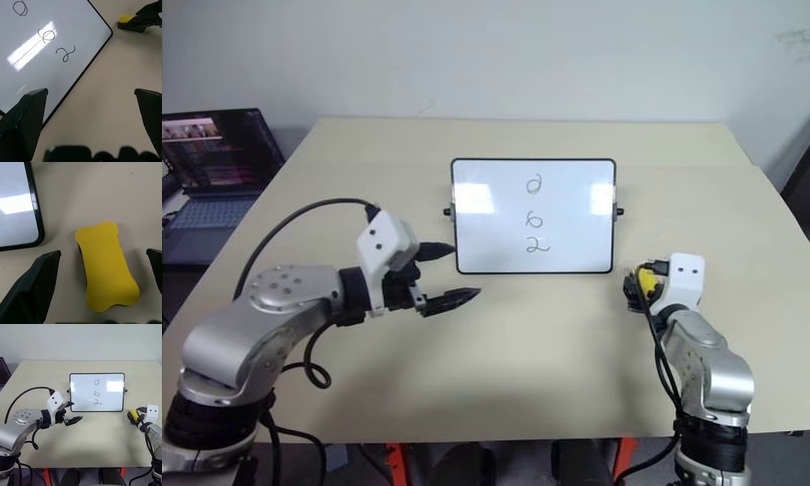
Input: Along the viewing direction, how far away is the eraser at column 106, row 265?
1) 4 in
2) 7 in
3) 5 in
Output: 1)
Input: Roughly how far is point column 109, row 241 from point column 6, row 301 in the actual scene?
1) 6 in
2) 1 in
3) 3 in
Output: 3)
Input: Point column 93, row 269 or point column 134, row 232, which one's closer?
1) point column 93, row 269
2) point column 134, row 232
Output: 1)
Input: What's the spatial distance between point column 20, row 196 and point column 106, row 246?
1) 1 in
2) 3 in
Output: 2)
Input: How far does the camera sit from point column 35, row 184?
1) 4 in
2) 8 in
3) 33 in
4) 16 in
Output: 1)
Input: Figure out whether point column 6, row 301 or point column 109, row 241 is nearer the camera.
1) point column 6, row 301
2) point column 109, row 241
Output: 1)
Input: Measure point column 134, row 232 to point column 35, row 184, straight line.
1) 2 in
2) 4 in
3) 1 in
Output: 2)
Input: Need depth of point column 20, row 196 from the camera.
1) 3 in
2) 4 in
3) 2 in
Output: 2)
